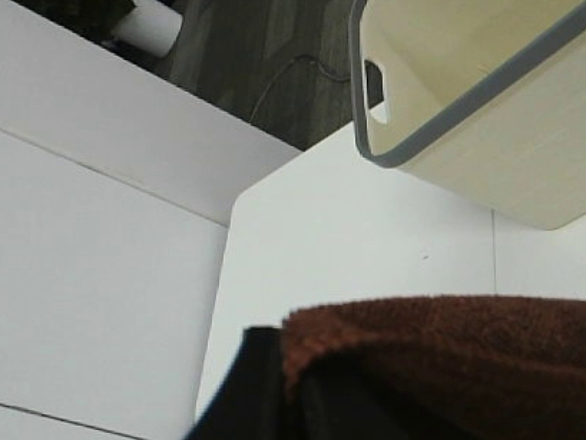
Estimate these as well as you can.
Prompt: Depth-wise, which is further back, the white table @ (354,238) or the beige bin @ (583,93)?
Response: The white table.

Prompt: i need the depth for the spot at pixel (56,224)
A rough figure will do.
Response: 1093 millimeters.

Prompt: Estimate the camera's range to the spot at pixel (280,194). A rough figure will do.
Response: 1137 millimeters.

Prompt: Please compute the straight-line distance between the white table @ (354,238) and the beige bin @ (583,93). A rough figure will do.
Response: 441 millimeters.

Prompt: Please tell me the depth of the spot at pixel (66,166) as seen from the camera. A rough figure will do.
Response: 1154 millimeters.

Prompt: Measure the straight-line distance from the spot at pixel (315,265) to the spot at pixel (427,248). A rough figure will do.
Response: 212 millimeters.

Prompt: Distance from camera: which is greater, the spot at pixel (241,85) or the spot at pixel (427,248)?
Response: The spot at pixel (241,85).

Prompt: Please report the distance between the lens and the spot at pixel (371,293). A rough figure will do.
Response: 856 millimeters.

